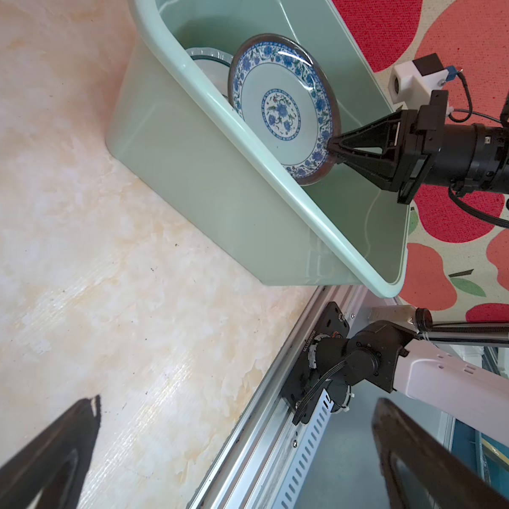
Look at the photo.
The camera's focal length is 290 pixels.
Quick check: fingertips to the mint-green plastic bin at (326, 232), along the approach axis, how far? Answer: About 170 mm.
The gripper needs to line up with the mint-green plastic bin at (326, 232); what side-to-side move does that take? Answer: Right by 81 mm.
